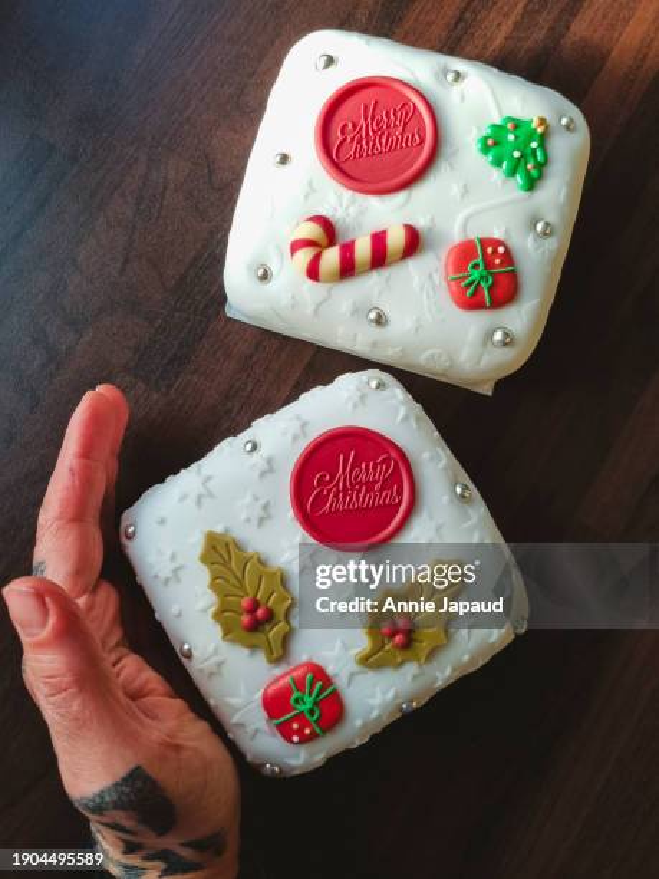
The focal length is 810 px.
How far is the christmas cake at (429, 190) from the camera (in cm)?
29.6
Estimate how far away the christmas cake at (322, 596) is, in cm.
28.9
